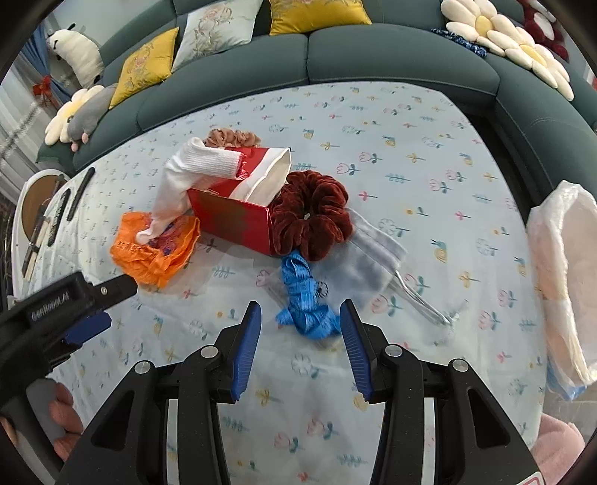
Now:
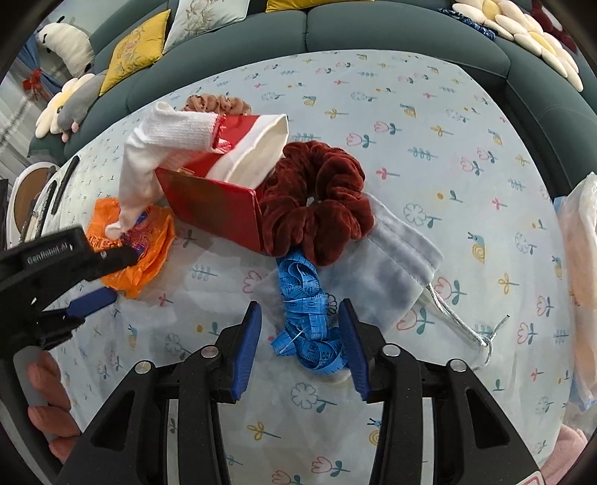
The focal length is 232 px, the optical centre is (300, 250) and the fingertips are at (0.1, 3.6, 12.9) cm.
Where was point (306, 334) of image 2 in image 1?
[299, 308]
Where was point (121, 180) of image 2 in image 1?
[158, 196]
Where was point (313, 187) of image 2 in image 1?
[309, 205]
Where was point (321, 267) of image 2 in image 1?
[313, 262]
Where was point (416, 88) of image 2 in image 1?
[399, 119]
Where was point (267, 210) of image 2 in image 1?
[275, 221]
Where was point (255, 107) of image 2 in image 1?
[264, 138]
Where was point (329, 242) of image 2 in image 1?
[319, 244]
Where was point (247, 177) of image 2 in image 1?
[260, 197]
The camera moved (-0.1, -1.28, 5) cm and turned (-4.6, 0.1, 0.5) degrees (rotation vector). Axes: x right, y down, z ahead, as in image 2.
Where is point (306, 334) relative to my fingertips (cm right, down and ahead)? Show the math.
Match in image 1: (299, 308)
Lens distortion: small
Corrected for the turn = (299, 308) rotated by (4.6, -0.1, -0.5) degrees = (299, 289)
Parallax in y = 289 - 334 = -45 px
Pixels from centre = 289 - 250 = 39 px
Depth = (focal length * move down - pixels from centre * move ahead) / parallax = (232 * (-1.28) - 39 * 5) / (-45) = (-296.96 - 195) / (-45) = -491.96 / (-45) = 10.9 cm
Right of the camera ~ 0.3 cm
Down from the camera ~ 4.1 cm
Offset = (right, down, depth) - fingertips = (0.3, 4.1, 10.9) - (0.1, 3.6, 12.9) = (0.2, 0.5, -2.0) cm
Between the fingers? yes
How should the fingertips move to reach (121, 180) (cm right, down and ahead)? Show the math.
Match in image 1: (158, 196)
Lens distortion: too large to triangulate
Depth ~ 13.1 cm
Right of the camera ~ -13.5 cm
Down from the camera ~ -5.3 cm
Offset = (right, down, depth) - fingertips = (-13.5, -5.3, 13.1) - (0.1, 3.6, 12.9) = (-13.6, -8.9, 0.2) cm
Between the fingers? no
